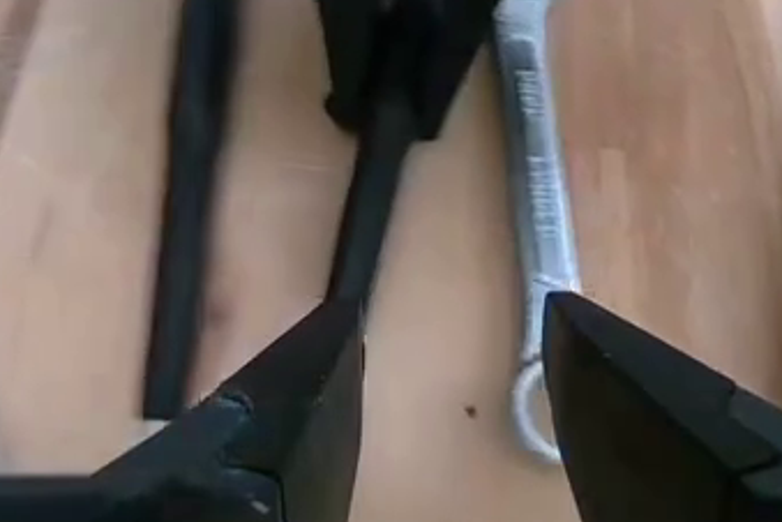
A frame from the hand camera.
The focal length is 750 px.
**Q: fingertip offset to the screwdriver at (x=384, y=176) in gripper frame? A rough figure will do. Answer in a sentence.**
Move the gripper 1 cm left, 1 cm up and 5 cm forward.

